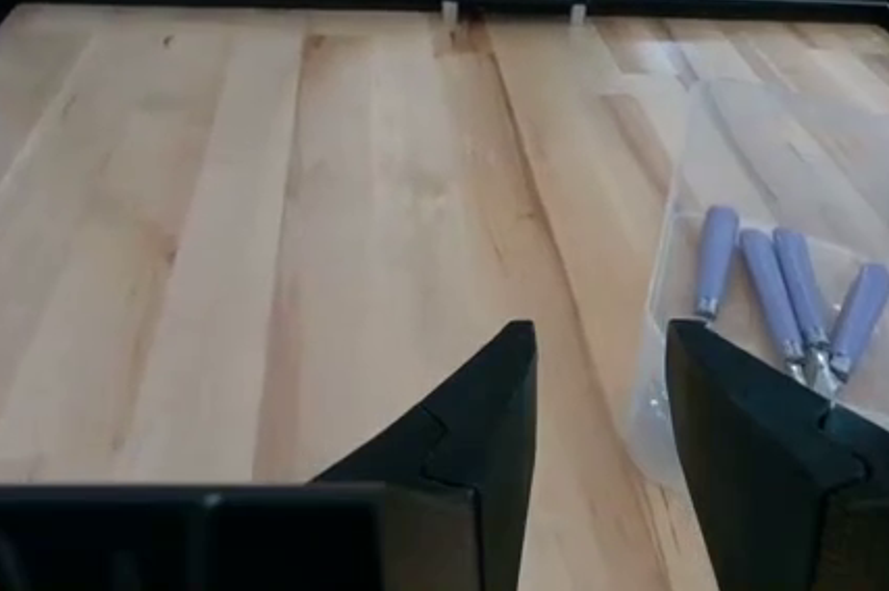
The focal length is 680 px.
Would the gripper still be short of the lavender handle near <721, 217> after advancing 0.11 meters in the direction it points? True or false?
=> True
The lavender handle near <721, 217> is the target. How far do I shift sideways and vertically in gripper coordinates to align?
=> 0.085 meters to the right, 0.070 meters down
